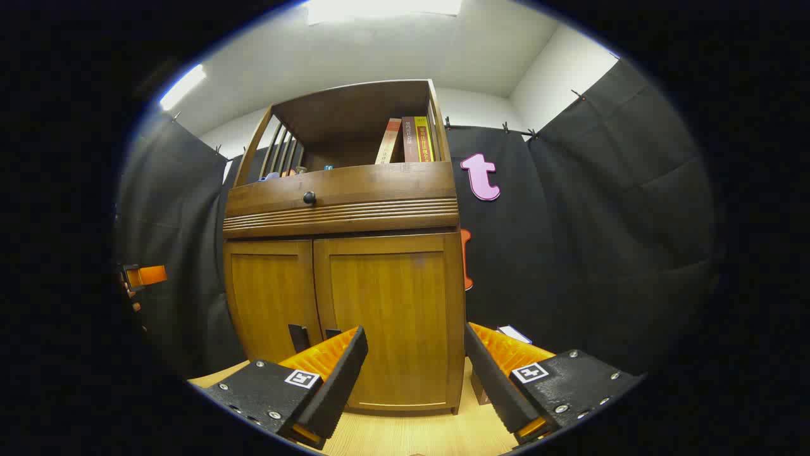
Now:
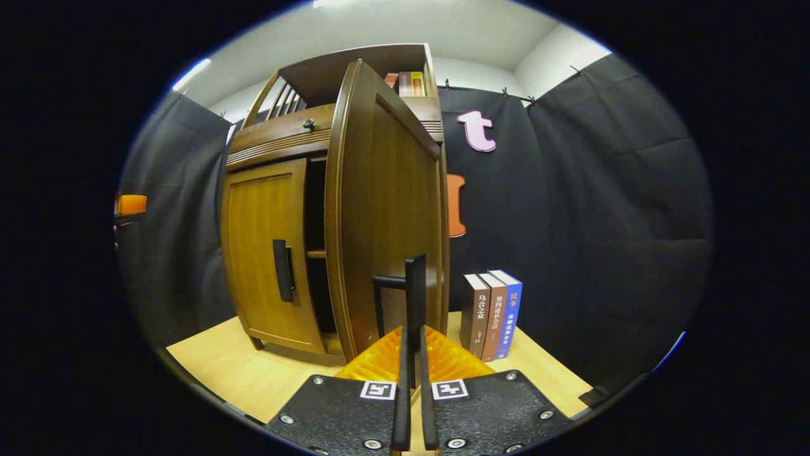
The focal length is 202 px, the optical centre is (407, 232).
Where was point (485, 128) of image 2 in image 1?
[488, 173]
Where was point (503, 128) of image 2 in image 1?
[506, 171]
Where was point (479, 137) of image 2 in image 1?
[483, 184]
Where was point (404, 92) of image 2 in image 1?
[409, 144]
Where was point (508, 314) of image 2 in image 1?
hidden
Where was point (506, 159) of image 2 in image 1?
[510, 206]
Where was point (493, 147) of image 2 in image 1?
[497, 194]
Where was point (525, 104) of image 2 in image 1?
[525, 138]
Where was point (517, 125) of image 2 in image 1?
[520, 166]
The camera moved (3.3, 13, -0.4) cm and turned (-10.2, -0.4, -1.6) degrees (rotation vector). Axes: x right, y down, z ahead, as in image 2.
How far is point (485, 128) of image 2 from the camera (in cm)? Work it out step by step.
Same point in image 1: (488, 173)
Lens distortion: too large to triangulate
Depth ≈ 93.2 cm
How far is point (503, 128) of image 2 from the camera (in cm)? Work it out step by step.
Same point in image 1: (506, 171)
Lens distortion: too large to triangulate
Depth ≈ 92.2 cm
